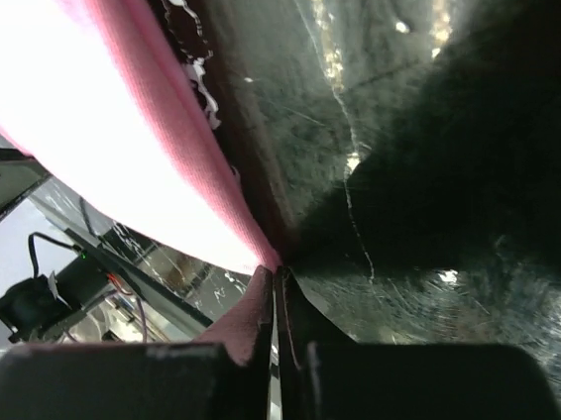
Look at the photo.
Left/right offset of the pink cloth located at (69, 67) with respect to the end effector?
6.2 centimetres to the left
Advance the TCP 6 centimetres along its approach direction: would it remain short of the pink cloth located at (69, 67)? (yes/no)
no
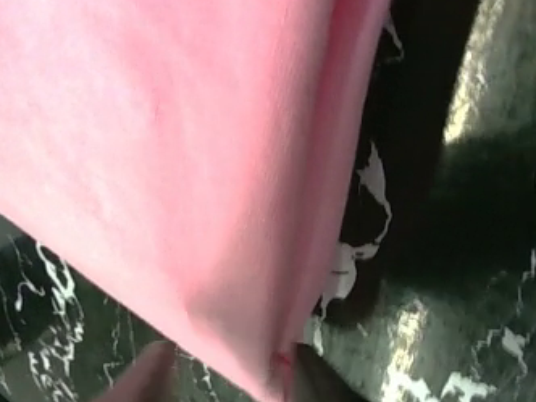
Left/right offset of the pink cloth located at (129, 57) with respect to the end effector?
2.0 centimetres to the left
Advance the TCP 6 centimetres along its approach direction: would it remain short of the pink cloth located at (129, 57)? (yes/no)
no
